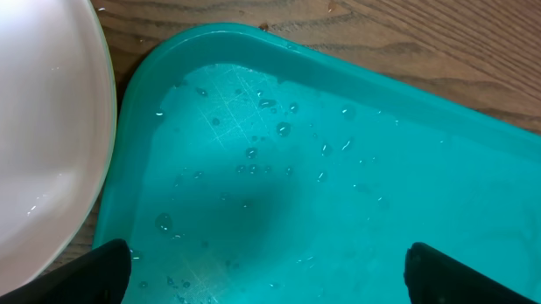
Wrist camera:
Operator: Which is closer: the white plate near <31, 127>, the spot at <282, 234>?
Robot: the white plate near <31, 127>
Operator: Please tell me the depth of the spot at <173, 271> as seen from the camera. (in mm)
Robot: 152 millimeters
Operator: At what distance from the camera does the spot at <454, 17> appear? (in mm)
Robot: 190 millimeters
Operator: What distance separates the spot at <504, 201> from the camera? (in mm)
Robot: 240 millimeters
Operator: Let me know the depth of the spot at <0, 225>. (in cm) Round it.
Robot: 12 centimeters
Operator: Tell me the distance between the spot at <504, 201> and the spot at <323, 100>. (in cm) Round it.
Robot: 20 centimeters
